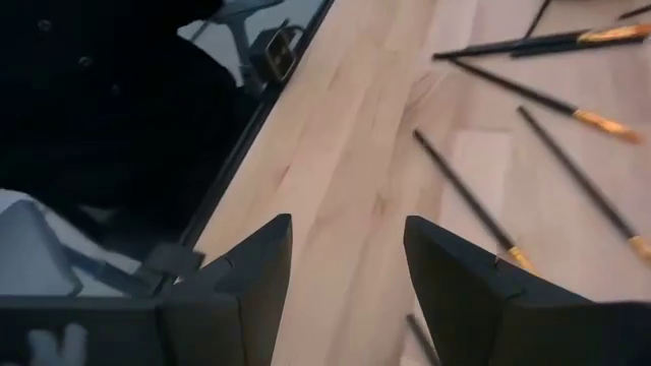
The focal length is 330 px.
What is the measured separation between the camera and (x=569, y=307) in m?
0.044

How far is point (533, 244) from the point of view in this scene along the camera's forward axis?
0.714ft

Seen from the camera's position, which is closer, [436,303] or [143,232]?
[436,303]

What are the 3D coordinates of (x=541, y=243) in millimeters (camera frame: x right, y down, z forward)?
(145, 39, 217)

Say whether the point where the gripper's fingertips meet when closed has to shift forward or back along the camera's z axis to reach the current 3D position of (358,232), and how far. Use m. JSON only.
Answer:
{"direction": "forward", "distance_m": 0.150}

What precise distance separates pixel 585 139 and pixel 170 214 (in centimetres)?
36.9

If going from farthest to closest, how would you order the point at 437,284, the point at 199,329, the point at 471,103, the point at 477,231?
1. the point at 471,103
2. the point at 477,231
3. the point at 437,284
4. the point at 199,329

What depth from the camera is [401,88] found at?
337mm

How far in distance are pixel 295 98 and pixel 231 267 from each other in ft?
1.084

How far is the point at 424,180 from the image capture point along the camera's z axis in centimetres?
26.8

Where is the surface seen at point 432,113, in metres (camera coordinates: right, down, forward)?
(0.103, -0.067, 0.306)

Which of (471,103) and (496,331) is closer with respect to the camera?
(496,331)

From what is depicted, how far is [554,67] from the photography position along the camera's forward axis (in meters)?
0.296

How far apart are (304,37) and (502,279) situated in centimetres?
44.0

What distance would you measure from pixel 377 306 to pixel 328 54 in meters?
0.308

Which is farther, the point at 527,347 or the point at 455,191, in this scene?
the point at 455,191

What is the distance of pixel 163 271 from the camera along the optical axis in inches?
11.10

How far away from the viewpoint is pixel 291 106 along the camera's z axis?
0.371 meters

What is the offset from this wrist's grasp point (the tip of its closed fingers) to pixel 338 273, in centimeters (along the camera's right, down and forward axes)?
(0.1, 4.8, 13.5)

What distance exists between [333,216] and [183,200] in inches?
6.44

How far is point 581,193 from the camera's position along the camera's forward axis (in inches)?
8.94

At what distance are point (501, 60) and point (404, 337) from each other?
275 mm

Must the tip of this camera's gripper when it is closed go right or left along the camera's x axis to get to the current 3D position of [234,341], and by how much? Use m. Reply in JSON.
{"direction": "left", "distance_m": 0.026}

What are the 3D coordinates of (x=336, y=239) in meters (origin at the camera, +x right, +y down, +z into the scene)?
(0.011, 0.043, 0.261)

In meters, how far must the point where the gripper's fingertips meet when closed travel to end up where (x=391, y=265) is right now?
0.139

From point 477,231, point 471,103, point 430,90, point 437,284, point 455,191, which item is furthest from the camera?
point 430,90

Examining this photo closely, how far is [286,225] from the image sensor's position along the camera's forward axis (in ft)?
0.315
